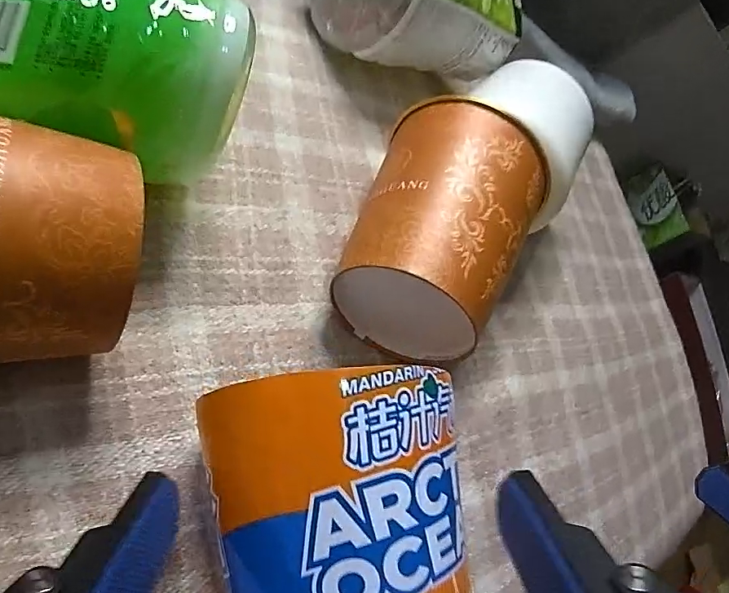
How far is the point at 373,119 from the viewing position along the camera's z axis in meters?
0.241

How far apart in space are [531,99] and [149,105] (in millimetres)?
166

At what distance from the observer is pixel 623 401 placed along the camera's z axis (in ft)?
0.925

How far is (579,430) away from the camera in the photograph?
24.0 cm

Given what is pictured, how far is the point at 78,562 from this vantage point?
7.0 centimetres

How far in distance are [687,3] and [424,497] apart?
0.511 metres

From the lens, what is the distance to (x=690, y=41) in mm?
400

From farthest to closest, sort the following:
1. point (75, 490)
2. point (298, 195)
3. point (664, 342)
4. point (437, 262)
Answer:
point (664, 342)
point (298, 195)
point (437, 262)
point (75, 490)

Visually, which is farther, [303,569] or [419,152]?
[419,152]

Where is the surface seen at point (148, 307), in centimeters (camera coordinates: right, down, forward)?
(-6.4, 0.2, 13.9)

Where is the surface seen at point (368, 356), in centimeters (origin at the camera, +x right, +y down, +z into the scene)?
(0.1, 2.1, 17.8)

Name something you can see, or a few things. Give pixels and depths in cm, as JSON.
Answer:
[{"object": "white cup", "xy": [546, 127], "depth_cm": 19.8}, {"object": "green cup", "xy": [65, 63], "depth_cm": 9.7}]

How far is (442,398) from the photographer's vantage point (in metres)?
0.108

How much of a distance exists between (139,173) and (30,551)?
0.096m

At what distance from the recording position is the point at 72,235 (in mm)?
85

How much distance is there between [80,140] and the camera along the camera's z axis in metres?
0.095

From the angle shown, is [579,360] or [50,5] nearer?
[50,5]
